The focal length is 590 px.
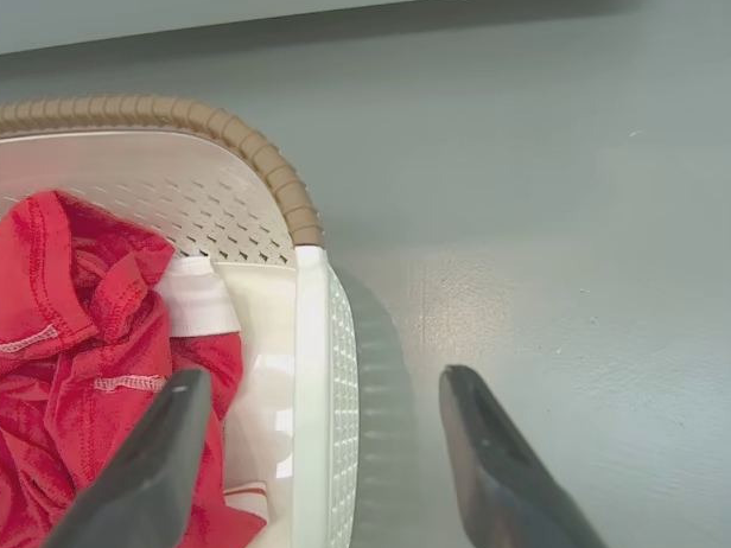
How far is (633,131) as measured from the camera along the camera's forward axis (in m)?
0.314

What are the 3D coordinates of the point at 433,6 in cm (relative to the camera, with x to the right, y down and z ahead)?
(3.9, -15.4, 35.0)

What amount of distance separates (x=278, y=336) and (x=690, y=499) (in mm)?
216

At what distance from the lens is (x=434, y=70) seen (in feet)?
1.129

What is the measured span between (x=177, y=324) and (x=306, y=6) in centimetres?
17.6

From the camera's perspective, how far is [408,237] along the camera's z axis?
327 millimetres

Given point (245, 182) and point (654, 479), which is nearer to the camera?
point (245, 182)

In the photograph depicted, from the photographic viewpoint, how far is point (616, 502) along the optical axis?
0.277 meters

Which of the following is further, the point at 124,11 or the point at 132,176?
the point at 124,11

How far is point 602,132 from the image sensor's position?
1.041 ft

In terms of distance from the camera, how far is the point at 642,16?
1.066ft

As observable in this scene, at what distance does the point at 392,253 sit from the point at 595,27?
0.536ft

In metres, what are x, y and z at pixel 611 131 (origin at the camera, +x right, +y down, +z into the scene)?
(0.129, -0.074, 0.316)

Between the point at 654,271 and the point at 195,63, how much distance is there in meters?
0.298

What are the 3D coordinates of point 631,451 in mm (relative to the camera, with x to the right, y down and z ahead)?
(129, 86, 280)

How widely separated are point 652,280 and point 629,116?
88 mm

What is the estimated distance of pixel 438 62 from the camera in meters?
0.344

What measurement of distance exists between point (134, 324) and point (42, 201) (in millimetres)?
70

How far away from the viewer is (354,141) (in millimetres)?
346

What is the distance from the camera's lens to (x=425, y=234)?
0.326 m

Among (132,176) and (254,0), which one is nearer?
(132,176)
